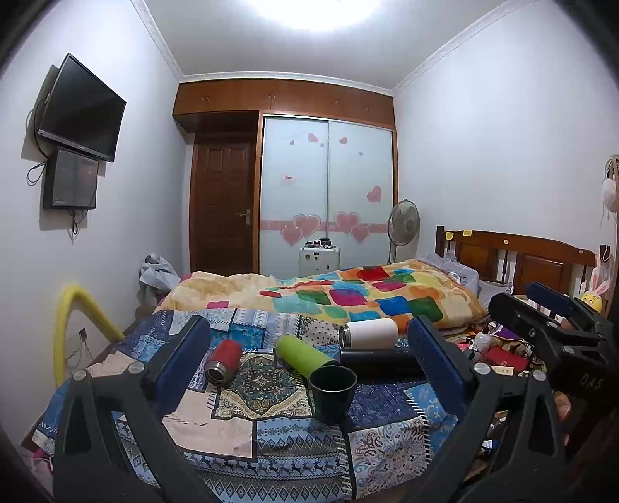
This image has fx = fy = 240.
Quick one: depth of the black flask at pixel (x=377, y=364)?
42.9 centimetres
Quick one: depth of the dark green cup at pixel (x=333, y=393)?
28.4 centimetres
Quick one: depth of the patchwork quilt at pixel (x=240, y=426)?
28.9 centimetres
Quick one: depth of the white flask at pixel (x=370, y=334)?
52.9 centimetres
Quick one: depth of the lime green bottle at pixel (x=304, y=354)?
45.4 centimetres
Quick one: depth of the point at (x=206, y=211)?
280.8 centimetres
